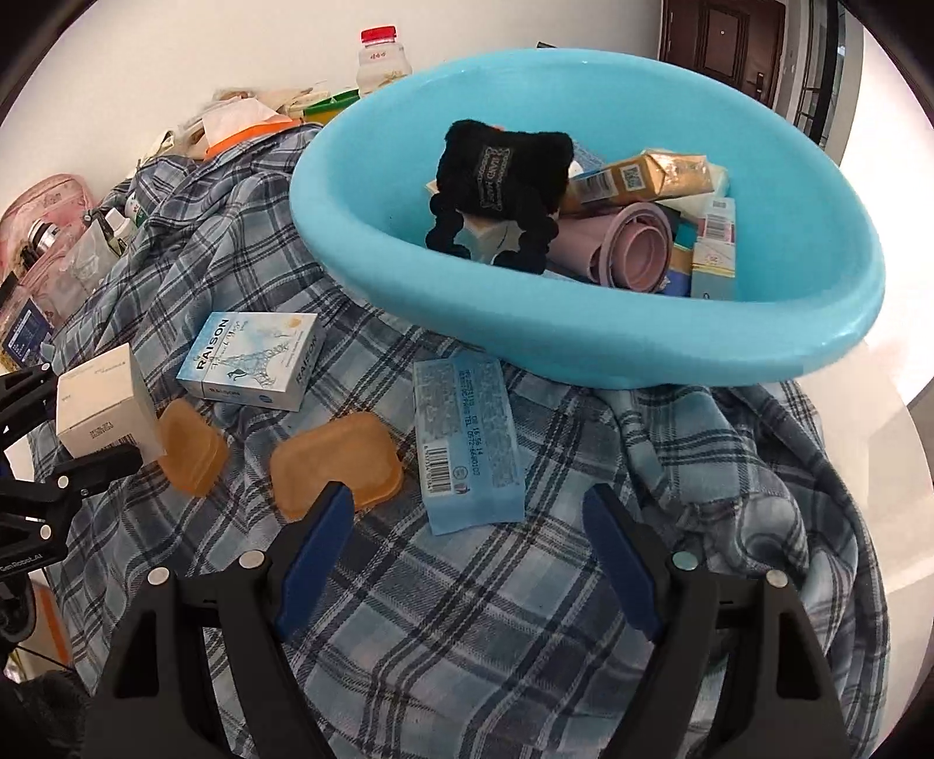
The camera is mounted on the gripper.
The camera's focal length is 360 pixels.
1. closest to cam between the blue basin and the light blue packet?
The blue basin is in front.
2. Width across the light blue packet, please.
Roughly 4.3 centimetres.
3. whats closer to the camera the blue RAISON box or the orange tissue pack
The nearer one is the blue RAISON box.
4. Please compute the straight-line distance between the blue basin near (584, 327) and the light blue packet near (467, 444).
Best guess: 9.1 centimetres.
